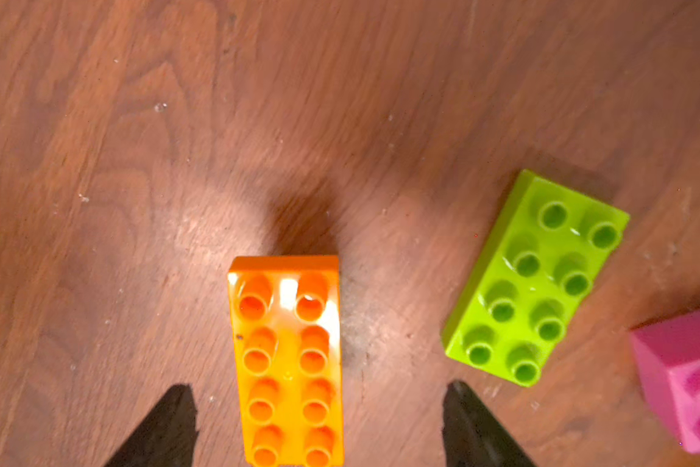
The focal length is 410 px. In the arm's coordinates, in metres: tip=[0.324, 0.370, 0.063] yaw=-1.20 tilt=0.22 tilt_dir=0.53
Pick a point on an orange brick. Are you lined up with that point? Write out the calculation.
Orange brick: at (287, 361)
Spot straight below the gripper: (330, 350)
Gap right in the picture ≈ -0.012 m
Gap up in the picture ≈ -0.005 m
Picture right, in the arm's axes = (cos(yaw), sin(yaw)) = (cos(-1.20), sin(-1.20)) = (0.362, -0.932)
Picture up, in the arm's axes = (-sin(yaw), cos(yaw)) = (0.932, 0.362)
Move = gap right × picture right + gap up × picture up = -0.012 × (0.362, -0.932) + (-0.005) × (0.932, 0.362) = (-0.009, 0.009) m
New position = tip + move = (0.324, 0.370) + (-0.009, 0.009) = (0.315, 0.379) m
Length of the move = √((-0.009)² + 0.009²) = 0.013 m
Lined up (within 0.02 m)? 0.013 < 0.02, so yes
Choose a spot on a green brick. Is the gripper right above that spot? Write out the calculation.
Green brick: at (535, 279)
Spot straight below the gripper: (330, 350)
Gap right in the picture ≈ 0.065 m
Gap up in the picture ≈ 0.012 m
Picture right, in the arm's axes = (cos(yaw), sin(yaw)) = (cos(-1.20), sin(-1.20)) = (0.362, -0.932)
Picture up, in the arm's axes = (-sin(yaw), cos(yaw)) = (0.932, 0.362)
Move = gap right × picture right + gap up × picture up = 0.065 × (0.362, -0.932) + 0.012 × (0.932, 0.362) = (0.035, -0.056) m
New position = tip + move = (0.324, 0.370) + (0.035, -0.056) = (0.359, 0.314) m
Length of the move = √(0.035² + (-0.056)²) = 0.066 m
Lined up (within 0.02 m)? 0.066 ≥ 0.02, so no
